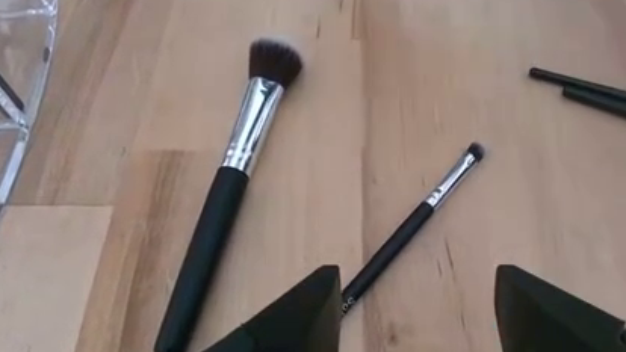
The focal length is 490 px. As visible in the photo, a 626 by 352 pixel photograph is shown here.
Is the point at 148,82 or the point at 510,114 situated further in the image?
the point at 148,82

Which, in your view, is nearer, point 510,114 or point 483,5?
point 510,114

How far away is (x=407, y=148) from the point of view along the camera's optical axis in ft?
0.65

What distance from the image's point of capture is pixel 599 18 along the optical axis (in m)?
0.24

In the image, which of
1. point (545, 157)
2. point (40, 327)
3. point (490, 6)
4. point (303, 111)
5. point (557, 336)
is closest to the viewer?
point (557, 336)

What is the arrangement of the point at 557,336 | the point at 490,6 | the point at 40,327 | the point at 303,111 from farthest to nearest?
the point at 490,6 > the point at 303,111 > the point at 40,327 > the point at 557,336

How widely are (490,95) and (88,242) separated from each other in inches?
6.71

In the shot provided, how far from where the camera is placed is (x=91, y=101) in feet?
0.72

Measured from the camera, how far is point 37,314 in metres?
0.17

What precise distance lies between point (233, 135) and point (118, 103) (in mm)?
57

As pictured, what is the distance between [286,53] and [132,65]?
70 millimetres

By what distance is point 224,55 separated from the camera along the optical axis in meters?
0.23

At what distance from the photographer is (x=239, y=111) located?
0.21 meters

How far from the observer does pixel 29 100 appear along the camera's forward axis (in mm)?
222

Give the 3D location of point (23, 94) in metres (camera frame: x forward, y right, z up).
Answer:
(0.224, -0.120, 0.034)

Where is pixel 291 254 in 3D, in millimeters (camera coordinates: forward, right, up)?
(174, -7, -28)

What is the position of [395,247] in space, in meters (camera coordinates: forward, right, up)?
(0.170, 0.029, -0.025)

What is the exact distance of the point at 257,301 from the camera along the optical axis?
16.6 cm

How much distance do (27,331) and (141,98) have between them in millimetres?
100

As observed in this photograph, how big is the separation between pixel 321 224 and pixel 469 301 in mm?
60

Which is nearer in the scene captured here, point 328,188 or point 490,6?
point 328,188

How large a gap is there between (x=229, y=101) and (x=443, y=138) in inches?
3.62

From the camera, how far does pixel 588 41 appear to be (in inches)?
8.94
